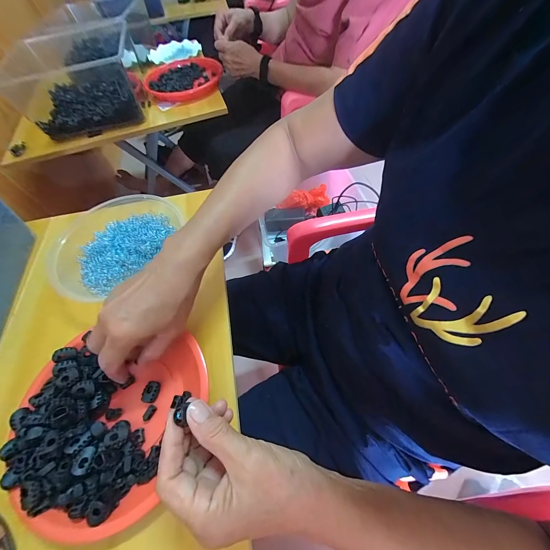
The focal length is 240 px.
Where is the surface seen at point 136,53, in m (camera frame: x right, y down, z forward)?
(-0.483, -0.768, 0.843)

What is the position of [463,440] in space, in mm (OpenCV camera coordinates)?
(198, 174, 255)

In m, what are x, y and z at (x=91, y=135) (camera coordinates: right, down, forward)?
(-0.497, -0.378, 0.659)

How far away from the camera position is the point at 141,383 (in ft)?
0.927

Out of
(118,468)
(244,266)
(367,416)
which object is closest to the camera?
(118,468)

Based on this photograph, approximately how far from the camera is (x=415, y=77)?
7.41 inches

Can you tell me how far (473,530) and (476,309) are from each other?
183 millimetres

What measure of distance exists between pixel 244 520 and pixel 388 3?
84.3cm

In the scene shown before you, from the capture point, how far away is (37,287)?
1.353ft

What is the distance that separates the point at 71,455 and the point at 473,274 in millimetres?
379

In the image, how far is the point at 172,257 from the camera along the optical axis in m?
0.242

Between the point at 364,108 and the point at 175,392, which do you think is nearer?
the point at 364,108

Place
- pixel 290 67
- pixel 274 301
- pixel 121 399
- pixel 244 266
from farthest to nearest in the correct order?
pixel 244 266, pixel 290 67, pixel 274 301, pixel 121 399

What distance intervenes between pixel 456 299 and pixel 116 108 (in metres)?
0.824

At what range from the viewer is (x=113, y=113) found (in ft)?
2.068

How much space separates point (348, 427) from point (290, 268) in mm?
279

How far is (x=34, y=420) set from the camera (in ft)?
0.766

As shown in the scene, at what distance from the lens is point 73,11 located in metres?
0.901

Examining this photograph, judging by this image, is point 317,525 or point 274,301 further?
point 274,301

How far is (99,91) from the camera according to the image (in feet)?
2.424

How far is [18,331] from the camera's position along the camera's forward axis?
40.8 cm

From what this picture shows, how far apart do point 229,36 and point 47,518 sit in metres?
0.999

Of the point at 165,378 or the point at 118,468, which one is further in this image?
the point at 165,378
